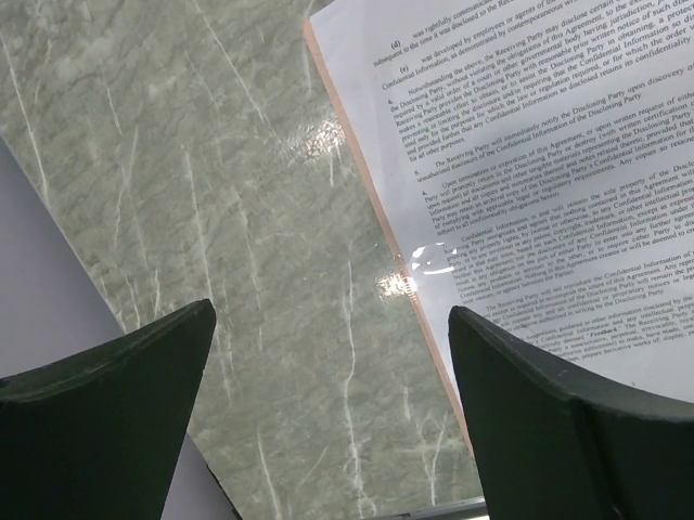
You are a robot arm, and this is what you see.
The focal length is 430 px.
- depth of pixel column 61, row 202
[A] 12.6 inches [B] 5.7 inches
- [A]
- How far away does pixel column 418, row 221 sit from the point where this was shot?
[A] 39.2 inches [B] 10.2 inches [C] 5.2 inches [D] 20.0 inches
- [B]
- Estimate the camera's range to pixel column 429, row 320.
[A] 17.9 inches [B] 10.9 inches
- [B]
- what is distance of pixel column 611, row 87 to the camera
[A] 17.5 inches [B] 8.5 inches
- [B]
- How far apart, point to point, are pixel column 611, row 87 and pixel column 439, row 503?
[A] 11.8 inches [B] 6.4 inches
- [A]
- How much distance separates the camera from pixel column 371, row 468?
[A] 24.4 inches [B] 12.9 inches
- [B]
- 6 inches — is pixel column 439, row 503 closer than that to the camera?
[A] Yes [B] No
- [B]
